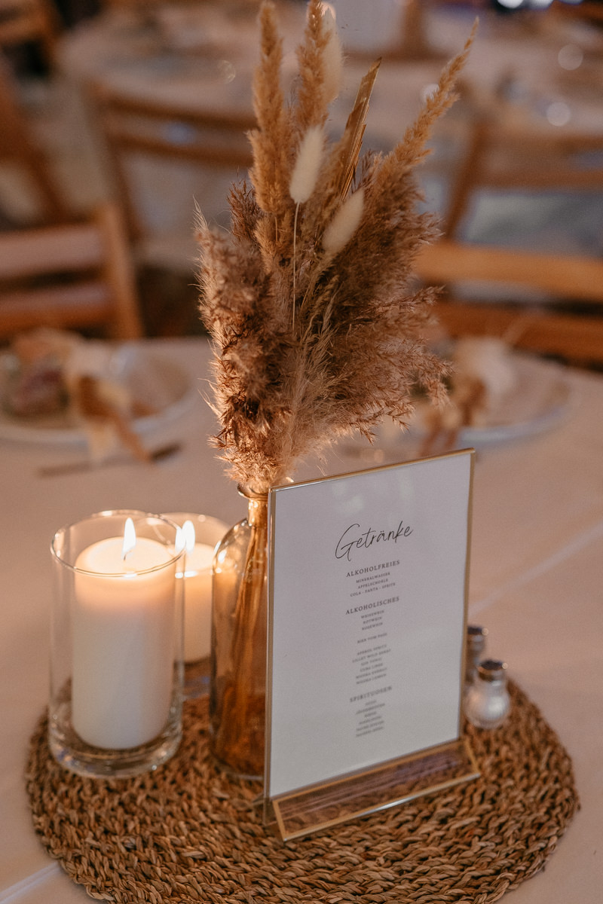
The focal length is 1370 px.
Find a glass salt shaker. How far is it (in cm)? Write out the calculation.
Position in the image: (488, 695)
Opposite edges: (483, 728), (494, 659)
Size in pixels = √((494 − 483)² + (728 − 659)²) = 70 px
Physical size ≈ 5.1 cm
Depth = focal length × physical size / size in pixels = 1370 × 5.1 / 70 = 99.8 cm
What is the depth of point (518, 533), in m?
1.28
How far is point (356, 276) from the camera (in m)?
0.82
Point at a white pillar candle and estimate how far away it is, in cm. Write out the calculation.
Position in the image: (122, 643)
Opposite edges: (118, 749), (122, 539)
Size in pixels = √((122 − 118)² + (749 − 539)²) = 210 px
Physical size ≈ 14.3 cm
Depth = focal length × physical size / size in pixels = 1370 × 14.3 / 210 = 93.3 cm
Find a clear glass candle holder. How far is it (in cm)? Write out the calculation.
Position in the image: (116, 643)
Opposite edges: (112, 777), (119, 511)
Size in pixels = √((119 − 112)² + (777 − 511)²) = 266 px
Physical size ≈ 18.3 cm
Depth = focal length × physical size / size in pixels = 1370 × 18.3 / 266 = 94.3 cm
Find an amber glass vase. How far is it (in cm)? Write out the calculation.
Position in the image: (240, 642)
Opposite edges: (237, 774), (245, 490)
Size in pixels = √((245 − 237)² + (774 − 490)²) = 284 px
Physical size ≈ 19.5 cm
Depth = focal length × physical size / size in pixels = 1370 × 19.5 / 284 = 94.1 cm
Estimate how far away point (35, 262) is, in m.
1.87
